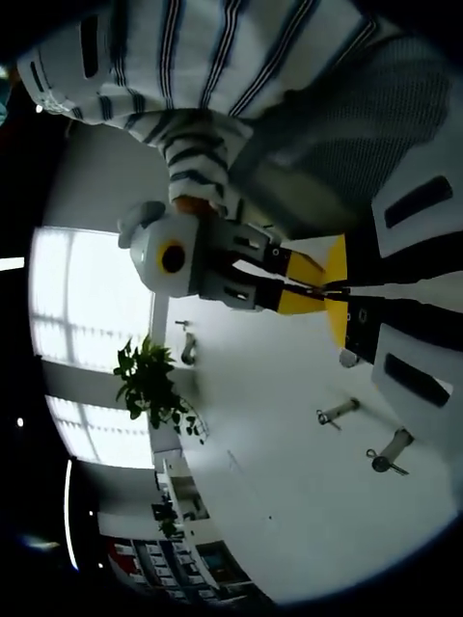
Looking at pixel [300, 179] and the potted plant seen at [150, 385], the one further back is the potted plant seen at [150, 385].
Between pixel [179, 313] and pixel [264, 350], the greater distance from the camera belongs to pixel [179, 313].
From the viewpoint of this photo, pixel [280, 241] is 16.7cm away.
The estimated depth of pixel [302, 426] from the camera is 26.3cm.
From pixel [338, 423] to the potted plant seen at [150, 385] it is 75.9cm.
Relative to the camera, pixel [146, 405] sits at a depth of 73.7cm.
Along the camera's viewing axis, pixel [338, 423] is 20.9cm out.
